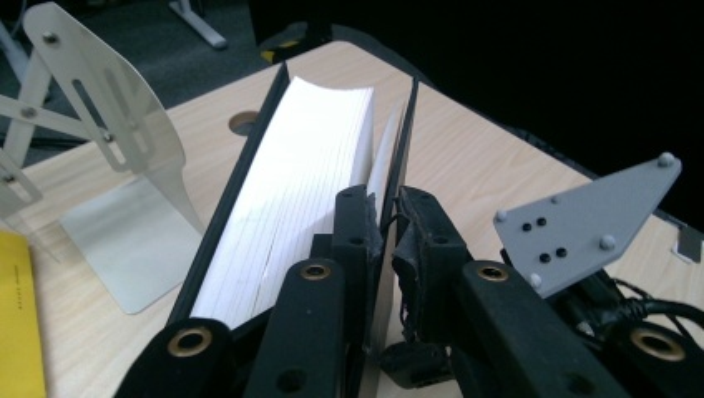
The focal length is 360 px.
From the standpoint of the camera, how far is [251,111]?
45.7 cm

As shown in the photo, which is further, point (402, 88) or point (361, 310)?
point (402, 88)

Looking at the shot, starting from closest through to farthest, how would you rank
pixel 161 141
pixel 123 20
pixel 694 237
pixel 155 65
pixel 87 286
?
1. pixel 161 141
2. pixel 87 286
3. pixel 694 237
4. pixel 155 65
5. pixel 123 20

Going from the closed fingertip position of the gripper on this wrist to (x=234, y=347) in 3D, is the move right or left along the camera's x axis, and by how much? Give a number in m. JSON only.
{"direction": "left", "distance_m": 0.030}

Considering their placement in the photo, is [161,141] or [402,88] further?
[402,88]

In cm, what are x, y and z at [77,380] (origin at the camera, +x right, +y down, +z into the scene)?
(-19.4, 12.8, 25.3)

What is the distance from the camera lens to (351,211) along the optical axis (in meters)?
0.095

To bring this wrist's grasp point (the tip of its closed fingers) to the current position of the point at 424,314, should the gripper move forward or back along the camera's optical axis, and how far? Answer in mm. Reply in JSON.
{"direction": "back", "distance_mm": 31}

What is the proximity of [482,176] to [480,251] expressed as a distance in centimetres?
10.7

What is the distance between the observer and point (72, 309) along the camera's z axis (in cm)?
28.3

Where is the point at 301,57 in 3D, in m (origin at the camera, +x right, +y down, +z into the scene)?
(-0.076, -0.216, 0.545)

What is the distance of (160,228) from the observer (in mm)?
337

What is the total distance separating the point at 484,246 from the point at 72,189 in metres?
0.415

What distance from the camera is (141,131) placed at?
0.272 metres

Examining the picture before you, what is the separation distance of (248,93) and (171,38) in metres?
1.533

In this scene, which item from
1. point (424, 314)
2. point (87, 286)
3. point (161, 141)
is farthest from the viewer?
point (87, 286)

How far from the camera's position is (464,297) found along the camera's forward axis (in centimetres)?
7.1

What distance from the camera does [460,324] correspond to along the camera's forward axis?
0.252ft

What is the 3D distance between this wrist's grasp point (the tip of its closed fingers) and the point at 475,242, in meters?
0.277

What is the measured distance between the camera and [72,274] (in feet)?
0.988

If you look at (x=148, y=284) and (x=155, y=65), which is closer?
(x=148, y=284)

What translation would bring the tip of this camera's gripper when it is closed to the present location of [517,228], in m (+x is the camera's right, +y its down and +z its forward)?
(0.073, 0.007, 0.065)

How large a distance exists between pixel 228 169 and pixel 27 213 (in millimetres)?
184

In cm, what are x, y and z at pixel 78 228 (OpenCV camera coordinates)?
(-25.0, 2.6, 32.8)

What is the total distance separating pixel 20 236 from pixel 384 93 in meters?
0.426

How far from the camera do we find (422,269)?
8.1 cm

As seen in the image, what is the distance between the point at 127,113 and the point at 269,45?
158.2cm
